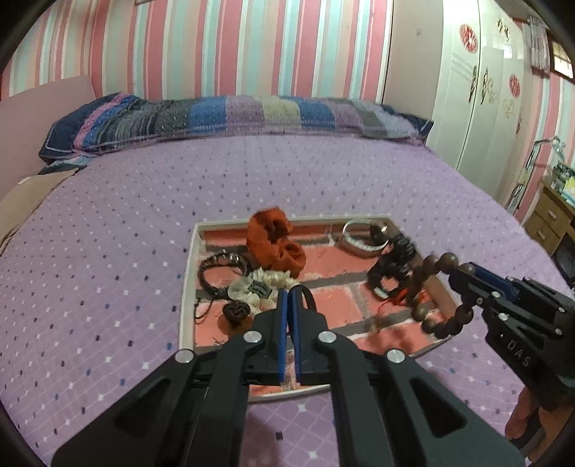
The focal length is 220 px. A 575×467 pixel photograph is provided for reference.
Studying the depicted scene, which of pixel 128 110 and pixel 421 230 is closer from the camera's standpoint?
pixel 421 230

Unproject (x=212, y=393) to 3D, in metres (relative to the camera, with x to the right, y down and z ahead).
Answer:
(-0.019, 0.041, 0.044)

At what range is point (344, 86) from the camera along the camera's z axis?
132.2cm

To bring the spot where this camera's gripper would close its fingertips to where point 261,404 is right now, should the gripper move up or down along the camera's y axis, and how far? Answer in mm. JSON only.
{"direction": "down", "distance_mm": 119}

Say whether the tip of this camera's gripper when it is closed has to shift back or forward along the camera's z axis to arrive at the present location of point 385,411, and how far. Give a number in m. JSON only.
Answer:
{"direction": "back", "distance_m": 0.085}

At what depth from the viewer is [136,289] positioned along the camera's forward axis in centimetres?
24.1

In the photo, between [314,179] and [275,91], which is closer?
[314,179]

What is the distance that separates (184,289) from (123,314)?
0.338 feet

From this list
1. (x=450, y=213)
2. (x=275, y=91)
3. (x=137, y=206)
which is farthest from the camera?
(x=275, y=91)

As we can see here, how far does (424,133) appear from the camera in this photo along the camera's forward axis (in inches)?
40.17

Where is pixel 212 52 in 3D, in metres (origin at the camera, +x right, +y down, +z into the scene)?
(-0.501, -1.208, 1.021)

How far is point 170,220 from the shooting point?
1.191ft

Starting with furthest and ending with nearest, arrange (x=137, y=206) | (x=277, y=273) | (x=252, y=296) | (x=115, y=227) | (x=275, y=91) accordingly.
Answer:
1. (x=275, y=91)
2. (x=137, y=206)
3. (x=115, y=227)
4. (x=277, y=273)
5. (x=252, y=296)

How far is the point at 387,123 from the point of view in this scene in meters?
1.030

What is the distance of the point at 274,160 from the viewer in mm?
614

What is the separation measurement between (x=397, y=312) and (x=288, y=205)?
0.894 feet

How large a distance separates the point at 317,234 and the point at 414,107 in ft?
4.397

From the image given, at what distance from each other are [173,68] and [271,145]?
1.118 meters

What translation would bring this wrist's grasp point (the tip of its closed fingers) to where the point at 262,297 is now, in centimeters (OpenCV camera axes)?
(-2.9, 3.4, 10.8)

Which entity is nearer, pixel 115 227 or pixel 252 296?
pixel 252 296

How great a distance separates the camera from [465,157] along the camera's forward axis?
3.741 ft

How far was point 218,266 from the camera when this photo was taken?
0.940 ft

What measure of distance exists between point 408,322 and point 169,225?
40.3 cm

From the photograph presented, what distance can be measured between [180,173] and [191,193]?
0.435 feet

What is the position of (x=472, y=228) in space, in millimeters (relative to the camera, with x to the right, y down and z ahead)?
(477, -18, 426)

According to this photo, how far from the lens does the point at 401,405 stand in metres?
0.039

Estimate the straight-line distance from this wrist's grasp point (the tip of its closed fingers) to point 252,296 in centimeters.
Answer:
11.0
